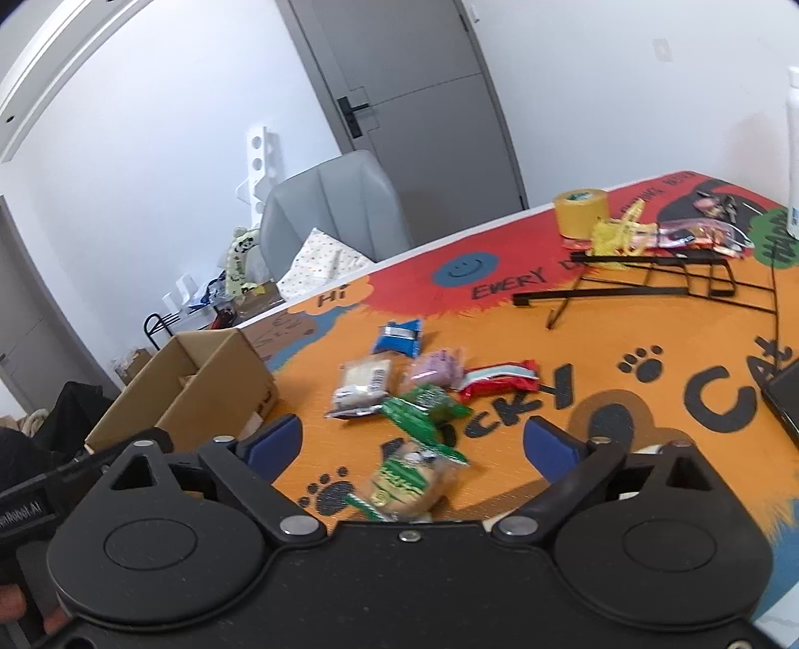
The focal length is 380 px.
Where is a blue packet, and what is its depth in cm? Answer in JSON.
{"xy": [398, 337], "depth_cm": 39.8}
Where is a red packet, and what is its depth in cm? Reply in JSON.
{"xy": [500, 381], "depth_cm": 30.6}
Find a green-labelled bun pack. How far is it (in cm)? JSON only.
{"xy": [407, 485], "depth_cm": 24.7}
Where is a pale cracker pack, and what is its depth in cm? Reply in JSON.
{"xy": [362, 387], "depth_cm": 33.9}
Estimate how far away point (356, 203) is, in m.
1.10
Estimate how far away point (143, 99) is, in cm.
143.8
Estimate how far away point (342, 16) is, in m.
1.39
